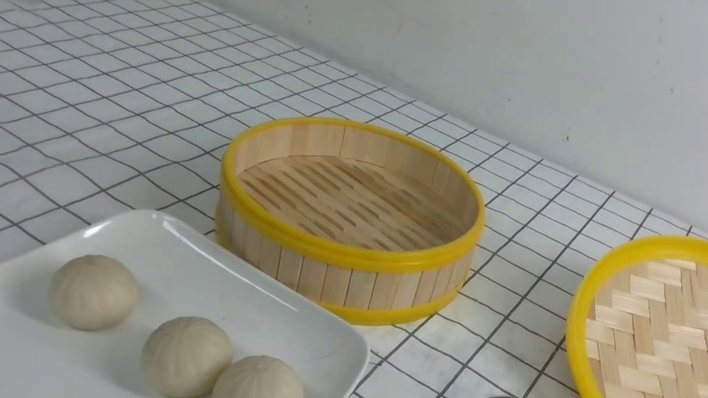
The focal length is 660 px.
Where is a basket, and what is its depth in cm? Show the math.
Pixel: (350, 214)
Opposite edges: (232, 143), (464, 278)
Size in pixels = √((464 − 232)² + (278 − 143)²) = 268 px
Real size ≈ 22.3 cm
Depth = focal length × real size ÷ size in pixels = 660 × 22.3 ÷ 268 = 54.9 cm
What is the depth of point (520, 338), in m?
0.53
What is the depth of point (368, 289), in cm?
48.5
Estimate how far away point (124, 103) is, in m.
0.71
